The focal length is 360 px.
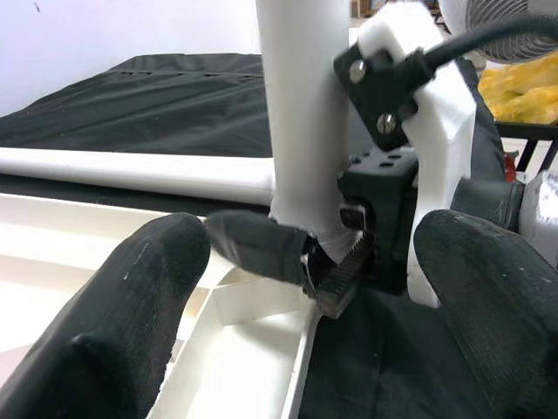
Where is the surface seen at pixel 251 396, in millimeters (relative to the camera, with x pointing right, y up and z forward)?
(-13, -90, 157)

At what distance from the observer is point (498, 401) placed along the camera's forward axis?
2.65 inches

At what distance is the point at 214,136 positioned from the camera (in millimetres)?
388

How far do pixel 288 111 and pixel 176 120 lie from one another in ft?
1.00

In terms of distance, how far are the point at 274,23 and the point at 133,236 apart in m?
0.11

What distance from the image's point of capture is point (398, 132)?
126mm

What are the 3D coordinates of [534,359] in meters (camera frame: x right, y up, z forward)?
(0.044, -0.027, 0.058)

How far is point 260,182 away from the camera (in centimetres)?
25.7

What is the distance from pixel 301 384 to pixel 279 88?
0.14 meters

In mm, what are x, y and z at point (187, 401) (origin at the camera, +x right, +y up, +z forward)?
(-42, -91, 155)

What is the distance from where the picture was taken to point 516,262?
2.59 inches

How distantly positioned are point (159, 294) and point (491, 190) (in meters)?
0.13

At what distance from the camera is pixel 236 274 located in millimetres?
199

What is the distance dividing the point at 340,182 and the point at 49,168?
28.5 centimetres

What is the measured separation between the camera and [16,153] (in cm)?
33.4

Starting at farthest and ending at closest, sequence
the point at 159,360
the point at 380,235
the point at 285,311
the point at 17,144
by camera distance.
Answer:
the point at 17,144, the point at 285,311, the point at 380,235, the point at 159,360

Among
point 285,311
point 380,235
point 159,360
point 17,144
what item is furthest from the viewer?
point 17,144

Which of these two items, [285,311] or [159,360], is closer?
[159,360]

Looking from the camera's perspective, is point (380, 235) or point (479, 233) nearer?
point (479, 233)

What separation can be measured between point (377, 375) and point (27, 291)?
213 millimetres

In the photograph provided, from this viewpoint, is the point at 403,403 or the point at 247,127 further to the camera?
the point at 247,127

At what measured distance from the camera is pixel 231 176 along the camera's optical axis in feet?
0.87

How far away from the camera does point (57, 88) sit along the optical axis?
1.907 feet
